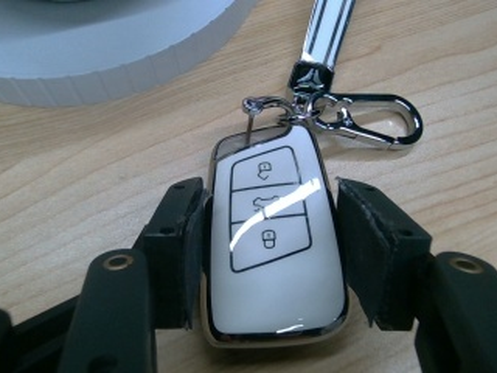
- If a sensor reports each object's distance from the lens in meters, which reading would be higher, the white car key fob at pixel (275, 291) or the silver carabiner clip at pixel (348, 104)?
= the silver carabiner clip
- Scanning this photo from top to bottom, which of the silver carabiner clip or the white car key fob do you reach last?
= the white car key fob
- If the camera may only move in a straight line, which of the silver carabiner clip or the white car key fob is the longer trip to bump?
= the silver carabiner clip
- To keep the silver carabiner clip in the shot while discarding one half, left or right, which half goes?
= left
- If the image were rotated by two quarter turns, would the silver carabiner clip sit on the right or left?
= left
